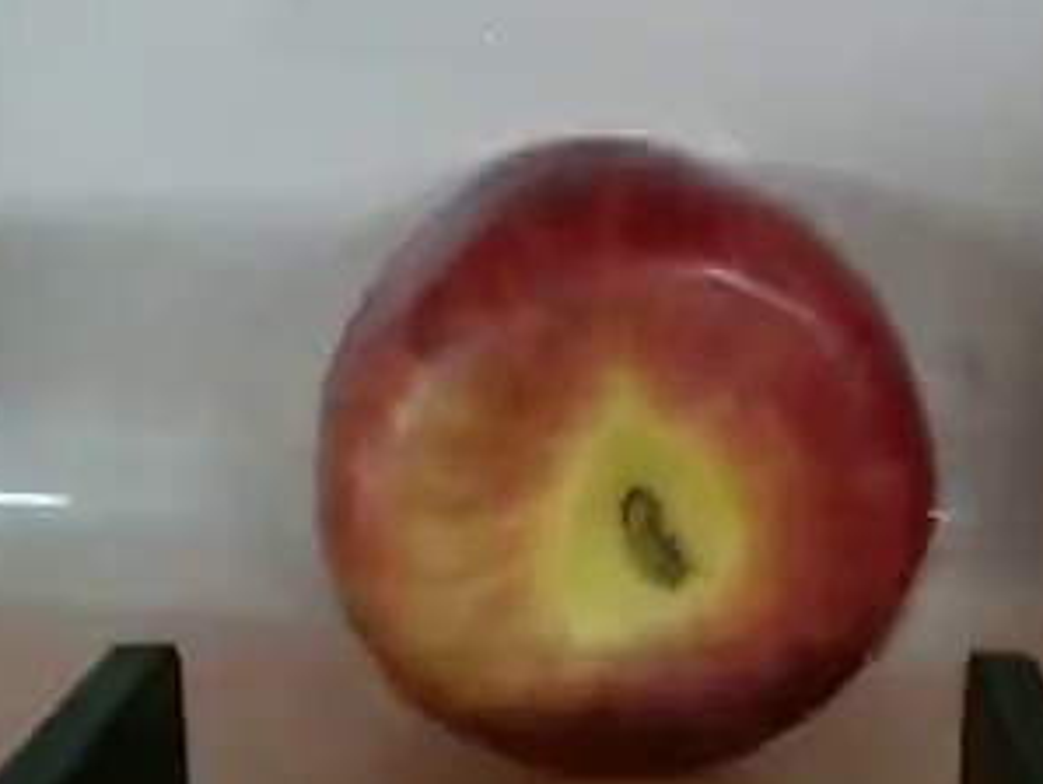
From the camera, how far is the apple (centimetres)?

13.8 centimeters.

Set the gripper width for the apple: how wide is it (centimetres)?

6.7 centimeters.

